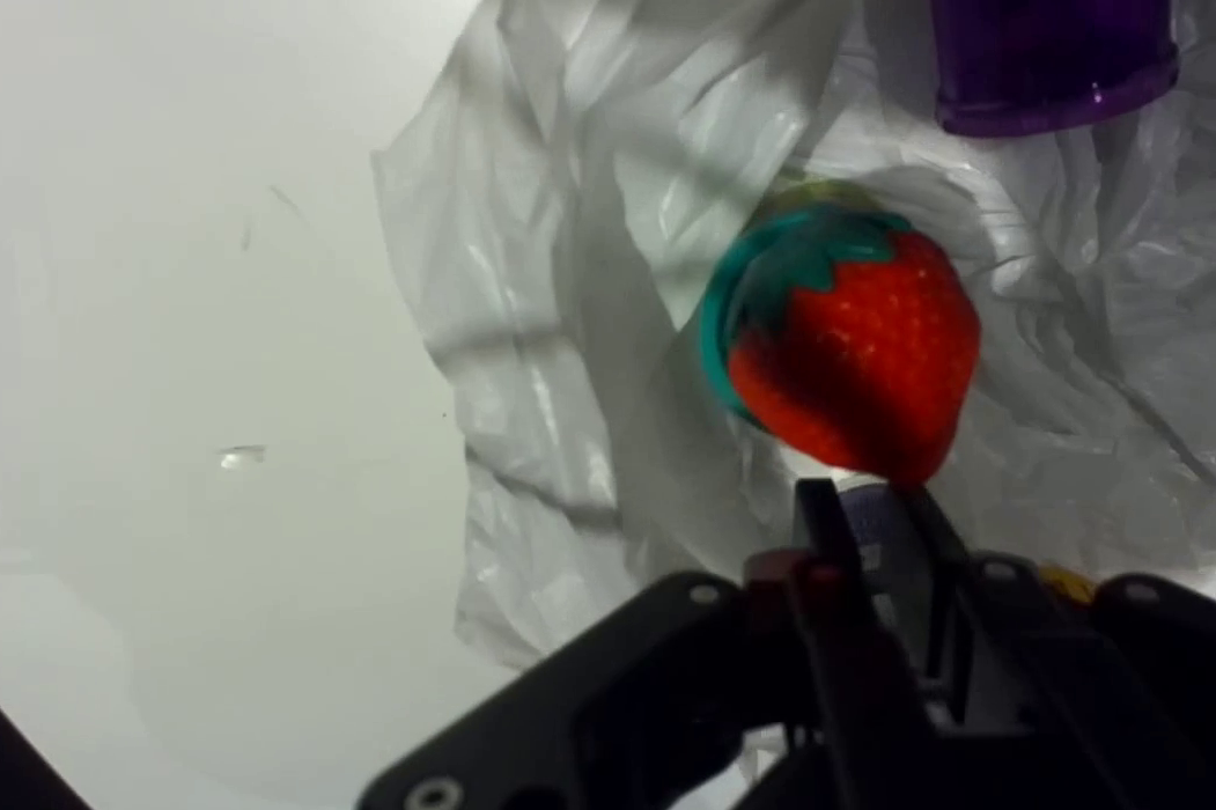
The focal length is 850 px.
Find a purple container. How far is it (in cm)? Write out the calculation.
Location: (1053, 63)
Edges: (936, 69), (1178, 69)
Size in the image = 1178 - 936 = 242 px
Actual size ≈ 4.5 cm
Depth = focal length × actual size / size in the image = 850 × 4.5 / 242 = 15.8 cm
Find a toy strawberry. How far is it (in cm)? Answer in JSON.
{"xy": [874, 348], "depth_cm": 13.8}
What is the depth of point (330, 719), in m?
0.315
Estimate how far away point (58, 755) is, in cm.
33.8
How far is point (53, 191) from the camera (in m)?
0.228
